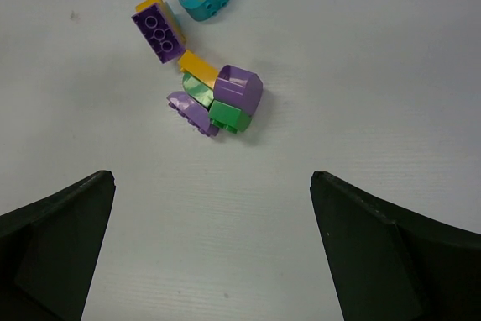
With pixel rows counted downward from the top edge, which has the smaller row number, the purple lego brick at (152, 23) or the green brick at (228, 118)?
the purple lego brick
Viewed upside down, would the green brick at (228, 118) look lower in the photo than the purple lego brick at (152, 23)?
no
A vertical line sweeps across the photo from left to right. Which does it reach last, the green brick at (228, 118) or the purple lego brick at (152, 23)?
the green brick
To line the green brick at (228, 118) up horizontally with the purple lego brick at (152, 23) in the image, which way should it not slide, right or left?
right
